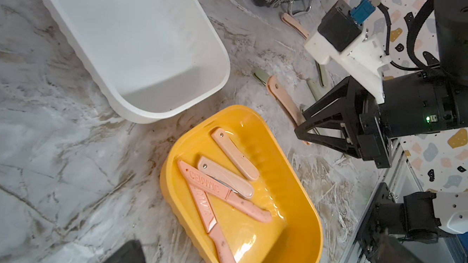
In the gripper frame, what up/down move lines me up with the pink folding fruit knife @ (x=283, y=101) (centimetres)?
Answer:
Down by 10.1 centimetres
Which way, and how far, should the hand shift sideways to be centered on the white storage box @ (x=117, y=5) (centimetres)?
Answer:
Left by 19.4 centimetres
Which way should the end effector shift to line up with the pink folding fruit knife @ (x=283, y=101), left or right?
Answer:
Right
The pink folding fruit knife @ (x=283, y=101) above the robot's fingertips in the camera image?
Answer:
Yes
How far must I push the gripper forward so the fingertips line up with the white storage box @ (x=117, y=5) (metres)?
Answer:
0.288 metres
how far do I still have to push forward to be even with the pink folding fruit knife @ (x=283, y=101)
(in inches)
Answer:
14.6 inches
